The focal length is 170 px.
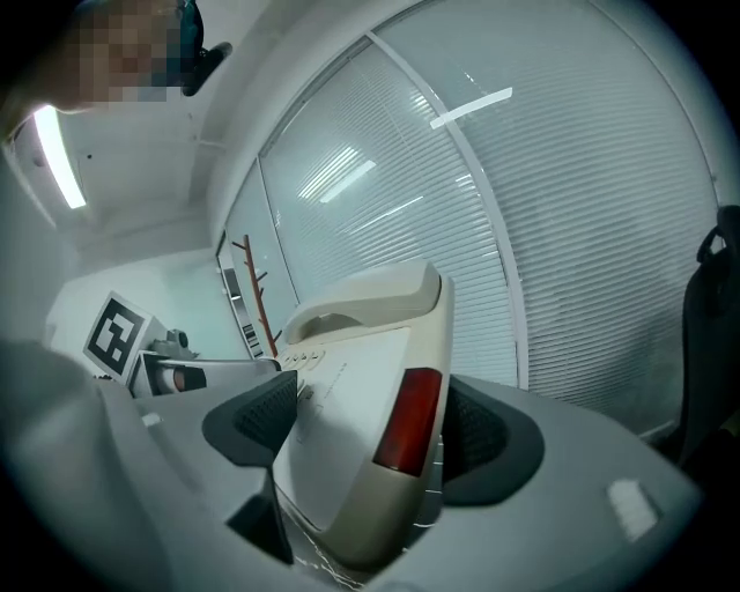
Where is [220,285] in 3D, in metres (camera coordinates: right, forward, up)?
(-2.453, 2.358, 0.113)

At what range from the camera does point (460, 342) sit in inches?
25.18

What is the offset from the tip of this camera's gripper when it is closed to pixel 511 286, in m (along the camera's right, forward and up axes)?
(0.491, 0.394, 0.073)

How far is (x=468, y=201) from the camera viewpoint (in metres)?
0.520

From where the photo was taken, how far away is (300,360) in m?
0.111

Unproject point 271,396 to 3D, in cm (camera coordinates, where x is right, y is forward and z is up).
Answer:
(-3.9, 5.8, -4.1)

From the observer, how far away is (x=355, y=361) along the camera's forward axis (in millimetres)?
85

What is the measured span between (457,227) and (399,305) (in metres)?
0.611

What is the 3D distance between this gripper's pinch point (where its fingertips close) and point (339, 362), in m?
0.023

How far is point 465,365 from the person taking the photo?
2.109 feet

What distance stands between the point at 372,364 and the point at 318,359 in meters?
0.042

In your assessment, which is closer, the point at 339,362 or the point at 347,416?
the point at 347,416

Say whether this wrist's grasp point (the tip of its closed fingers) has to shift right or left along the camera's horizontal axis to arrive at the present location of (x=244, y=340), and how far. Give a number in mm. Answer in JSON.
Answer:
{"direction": "left", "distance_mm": 2085}

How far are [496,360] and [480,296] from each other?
0.266 metres

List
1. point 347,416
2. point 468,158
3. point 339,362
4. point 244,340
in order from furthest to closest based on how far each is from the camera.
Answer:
point 244,340
point 468,158
point 339,362
point 347,416

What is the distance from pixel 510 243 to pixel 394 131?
2.076 feet

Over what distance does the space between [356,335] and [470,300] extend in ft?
2.031

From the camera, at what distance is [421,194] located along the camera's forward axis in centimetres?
60.0

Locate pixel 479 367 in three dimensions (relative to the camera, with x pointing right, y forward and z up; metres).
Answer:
(0.444, 0.609, -0.305)

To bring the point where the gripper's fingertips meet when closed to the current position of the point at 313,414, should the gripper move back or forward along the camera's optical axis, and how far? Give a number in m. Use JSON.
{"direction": "back", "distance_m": 0.033}

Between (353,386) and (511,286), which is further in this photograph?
(511,286)

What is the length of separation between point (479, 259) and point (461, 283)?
10.6 centimetres

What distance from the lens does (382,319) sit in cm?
9.2

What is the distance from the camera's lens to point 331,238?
879 mm

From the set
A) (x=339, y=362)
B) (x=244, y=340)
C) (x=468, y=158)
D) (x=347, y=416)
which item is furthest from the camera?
(x=244, y=340)

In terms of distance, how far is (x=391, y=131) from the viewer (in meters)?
0.579

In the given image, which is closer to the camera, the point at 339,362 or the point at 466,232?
the point at 339,362
